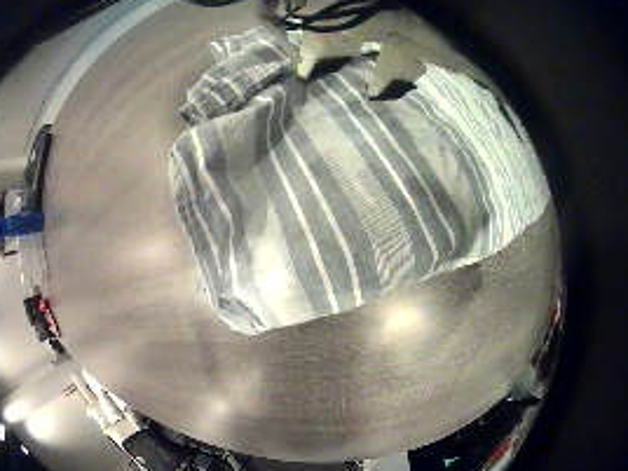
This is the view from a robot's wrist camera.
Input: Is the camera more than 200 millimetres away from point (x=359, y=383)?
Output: no
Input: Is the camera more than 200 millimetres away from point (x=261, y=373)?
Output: no
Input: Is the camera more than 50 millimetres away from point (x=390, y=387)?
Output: yes
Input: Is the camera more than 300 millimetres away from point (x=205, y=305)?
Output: no
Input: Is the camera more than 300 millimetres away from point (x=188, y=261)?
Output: no
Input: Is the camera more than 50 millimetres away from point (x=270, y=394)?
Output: yes
